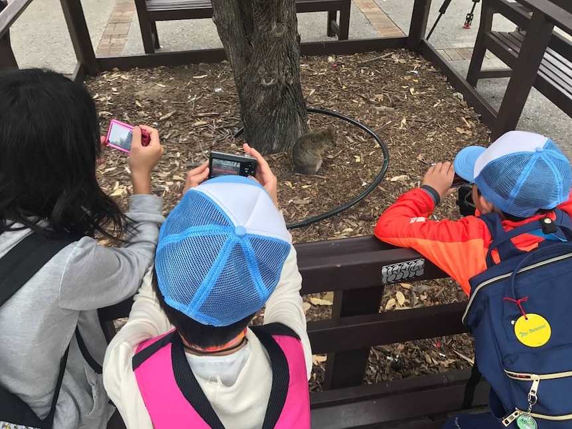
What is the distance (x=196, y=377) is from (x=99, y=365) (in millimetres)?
590

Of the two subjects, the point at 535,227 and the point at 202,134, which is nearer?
the point at 535,227

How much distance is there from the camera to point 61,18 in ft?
22.1

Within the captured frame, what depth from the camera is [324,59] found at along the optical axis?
206 inches

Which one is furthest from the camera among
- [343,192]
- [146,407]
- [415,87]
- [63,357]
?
[415,87]

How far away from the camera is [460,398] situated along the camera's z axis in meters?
2.08

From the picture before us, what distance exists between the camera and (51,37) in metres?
6.19

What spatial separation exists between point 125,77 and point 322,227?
2934 millimetres

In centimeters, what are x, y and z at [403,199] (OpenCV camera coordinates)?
(47, -6, 182)

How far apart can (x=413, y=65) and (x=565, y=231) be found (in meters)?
4.13

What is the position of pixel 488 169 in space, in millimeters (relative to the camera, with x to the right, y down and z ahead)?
(680, -152, 1537)

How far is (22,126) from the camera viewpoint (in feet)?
3.71

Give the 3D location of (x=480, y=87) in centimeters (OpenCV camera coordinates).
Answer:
(225, -147, 527)

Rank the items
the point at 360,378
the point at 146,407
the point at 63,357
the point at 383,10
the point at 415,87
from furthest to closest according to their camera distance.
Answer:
the point at 383,10 > the point at 415,87 > the point at 360,378 > the point at 63,357 > the point at 146,407

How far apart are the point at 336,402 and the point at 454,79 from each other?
3851mm

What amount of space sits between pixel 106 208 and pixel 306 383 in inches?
31.1

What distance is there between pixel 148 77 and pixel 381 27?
3.39m

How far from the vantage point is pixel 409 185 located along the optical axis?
364 cm

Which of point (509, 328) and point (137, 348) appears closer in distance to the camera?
point (137, 348)

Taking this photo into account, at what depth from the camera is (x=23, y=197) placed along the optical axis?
119 cm

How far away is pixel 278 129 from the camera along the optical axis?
382 centimetres

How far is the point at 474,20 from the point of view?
6848 mm
